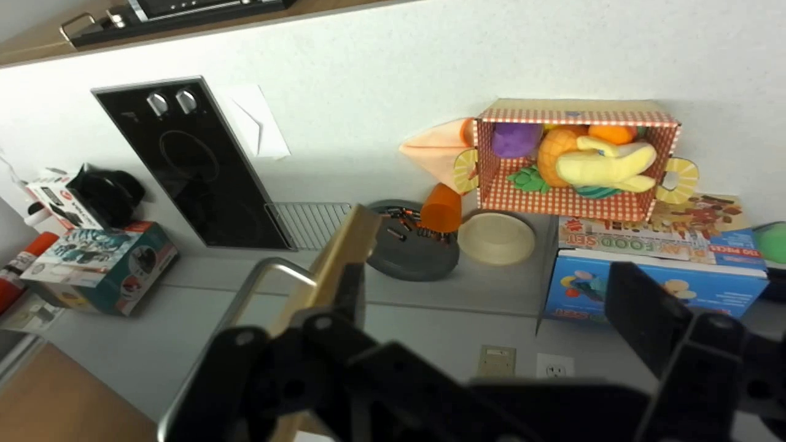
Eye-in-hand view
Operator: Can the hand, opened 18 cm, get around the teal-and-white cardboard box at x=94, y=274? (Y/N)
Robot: N
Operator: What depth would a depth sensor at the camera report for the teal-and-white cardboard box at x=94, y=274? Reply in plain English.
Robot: It's roughly 117.9 cm from the lens.
